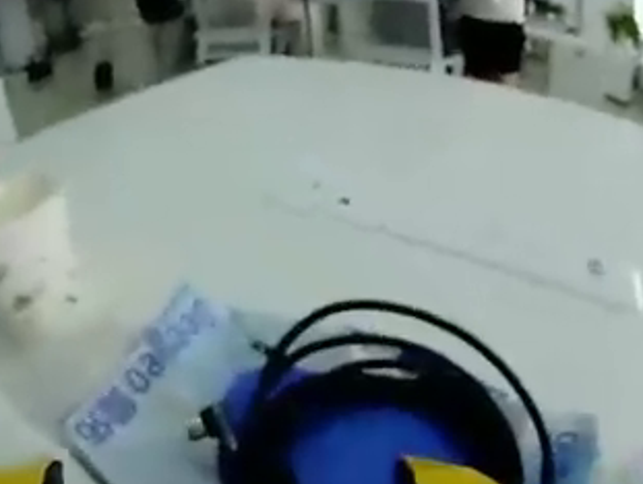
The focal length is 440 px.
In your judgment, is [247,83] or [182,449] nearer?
[182,449]

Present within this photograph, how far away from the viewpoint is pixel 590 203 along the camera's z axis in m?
0.359

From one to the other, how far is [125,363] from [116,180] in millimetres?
268

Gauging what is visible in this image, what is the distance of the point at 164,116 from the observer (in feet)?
1.873

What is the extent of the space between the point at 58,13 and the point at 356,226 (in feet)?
15.187

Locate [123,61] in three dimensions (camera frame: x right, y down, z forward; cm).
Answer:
(-171.7, -170.2, 346.9)

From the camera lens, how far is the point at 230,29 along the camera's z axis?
8.572ft

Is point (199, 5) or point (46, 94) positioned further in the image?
point (46, 94)

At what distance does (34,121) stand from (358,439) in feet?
13.615

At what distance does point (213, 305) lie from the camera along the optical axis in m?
0.211

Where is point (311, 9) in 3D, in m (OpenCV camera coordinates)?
(0.002, -1.778, 3.038)

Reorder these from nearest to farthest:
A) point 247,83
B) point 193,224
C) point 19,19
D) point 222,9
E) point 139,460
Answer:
point 139,460 < point 193,224 < point 247,83 < point 222,9 < point 19,19

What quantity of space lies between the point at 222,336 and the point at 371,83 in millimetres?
610

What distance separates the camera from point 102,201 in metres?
0.350

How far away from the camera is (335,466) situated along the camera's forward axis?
142 millimetres

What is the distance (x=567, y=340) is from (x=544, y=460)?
0.102m

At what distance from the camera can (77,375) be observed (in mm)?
187

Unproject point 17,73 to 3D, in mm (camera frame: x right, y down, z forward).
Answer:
(-2947, -1817, 3428)

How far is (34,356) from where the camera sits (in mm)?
195

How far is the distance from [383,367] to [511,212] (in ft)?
0.716

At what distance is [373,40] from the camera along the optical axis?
2111 millimetres

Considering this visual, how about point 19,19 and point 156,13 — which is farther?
point 19,19

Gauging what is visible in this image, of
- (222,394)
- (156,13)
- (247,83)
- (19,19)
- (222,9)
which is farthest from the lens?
(19,19)
